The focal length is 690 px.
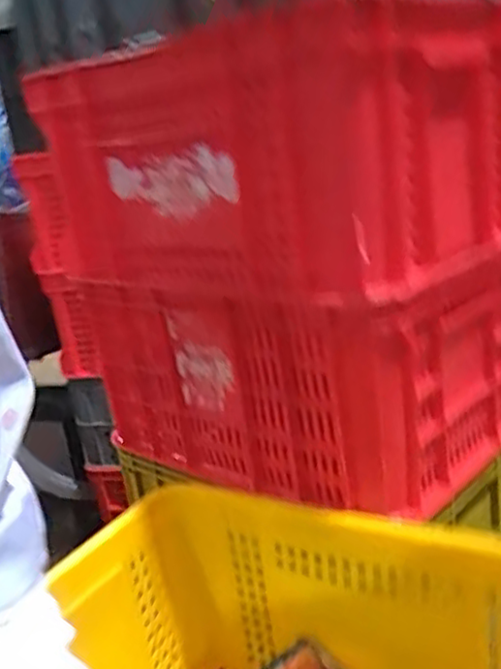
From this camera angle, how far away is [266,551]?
773 mm

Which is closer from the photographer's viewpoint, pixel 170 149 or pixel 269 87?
pixel 269 87

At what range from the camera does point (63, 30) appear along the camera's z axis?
2.676ft

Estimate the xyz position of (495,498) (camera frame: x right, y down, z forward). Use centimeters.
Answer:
(31.3, 21.0, 86.3)

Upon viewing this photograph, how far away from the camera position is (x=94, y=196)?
34.37 inches

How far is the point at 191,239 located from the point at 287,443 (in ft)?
0.825

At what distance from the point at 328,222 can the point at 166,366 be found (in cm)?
36.4

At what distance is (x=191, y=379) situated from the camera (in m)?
0.859

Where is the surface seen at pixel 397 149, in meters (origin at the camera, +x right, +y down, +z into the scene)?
(0.137, -0.171, 0.647)

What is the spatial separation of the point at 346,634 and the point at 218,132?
0.553m

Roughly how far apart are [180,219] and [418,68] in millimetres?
295

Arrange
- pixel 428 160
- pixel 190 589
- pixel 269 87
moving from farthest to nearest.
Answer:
pixel 190 589, pixel 428 160, pixel 269 87

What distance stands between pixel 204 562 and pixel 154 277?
0.357 meters

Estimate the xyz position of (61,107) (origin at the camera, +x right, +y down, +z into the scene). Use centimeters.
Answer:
(-22.9, -27.5, 86.1)

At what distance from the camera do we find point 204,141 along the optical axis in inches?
28.26

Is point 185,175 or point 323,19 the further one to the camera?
point 185,175

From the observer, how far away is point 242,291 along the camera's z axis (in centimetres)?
73.6

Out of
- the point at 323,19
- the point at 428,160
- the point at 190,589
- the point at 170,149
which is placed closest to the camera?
the point at 323,19

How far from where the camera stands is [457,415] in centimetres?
81.5

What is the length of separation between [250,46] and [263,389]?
34.4 cm

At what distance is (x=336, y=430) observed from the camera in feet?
2.320

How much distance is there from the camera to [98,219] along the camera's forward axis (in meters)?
0.881

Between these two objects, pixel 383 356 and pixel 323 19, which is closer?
pixel 323 19
